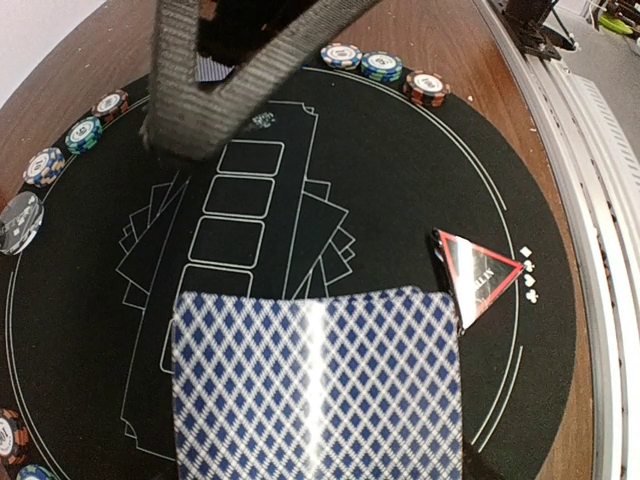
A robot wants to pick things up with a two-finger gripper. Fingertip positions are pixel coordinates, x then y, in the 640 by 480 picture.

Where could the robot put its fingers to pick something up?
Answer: [[393, 83], [458, 102]]

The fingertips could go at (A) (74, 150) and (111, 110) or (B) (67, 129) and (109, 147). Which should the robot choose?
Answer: B

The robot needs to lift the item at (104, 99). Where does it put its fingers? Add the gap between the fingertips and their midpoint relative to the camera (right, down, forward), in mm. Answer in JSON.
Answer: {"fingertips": [[80, 118], [118, 132]], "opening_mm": 76, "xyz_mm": [-226, -123, 261]}

